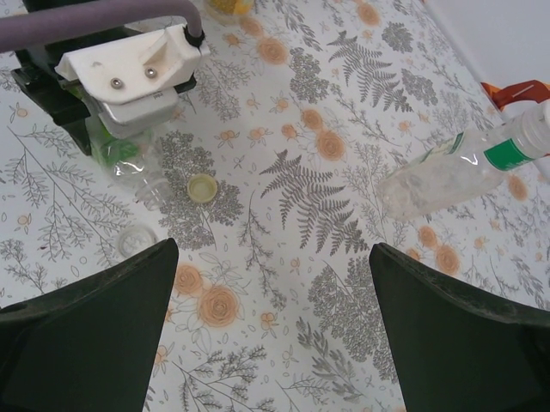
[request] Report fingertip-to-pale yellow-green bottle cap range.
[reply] roughly 22.6 cm
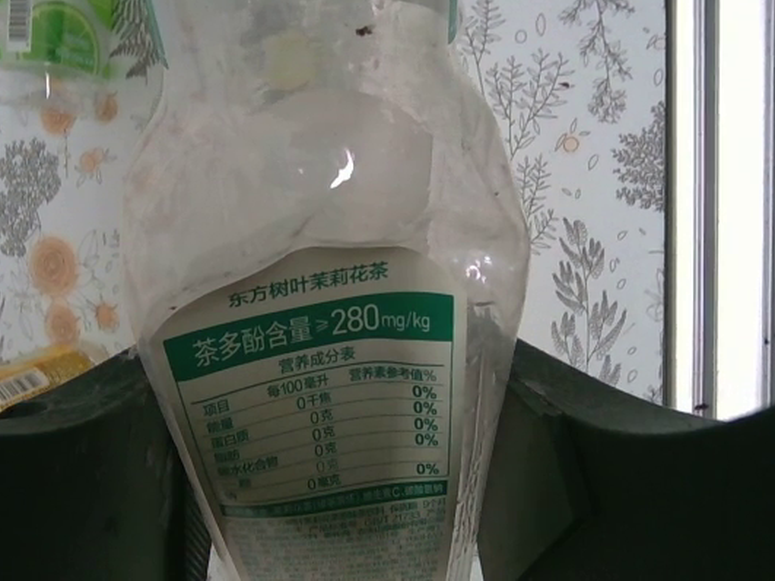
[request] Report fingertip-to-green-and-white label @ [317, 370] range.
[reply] roughly 6.8 cm
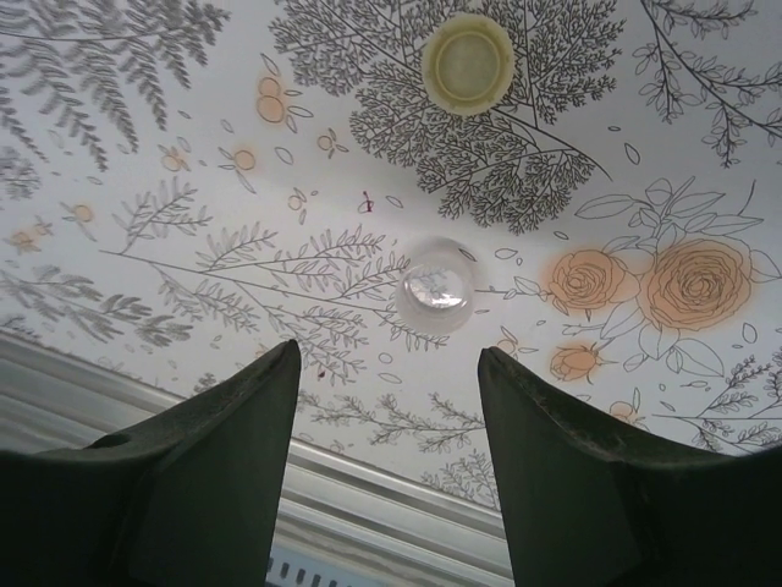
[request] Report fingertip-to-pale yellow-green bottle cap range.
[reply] roughly 10.6 cm
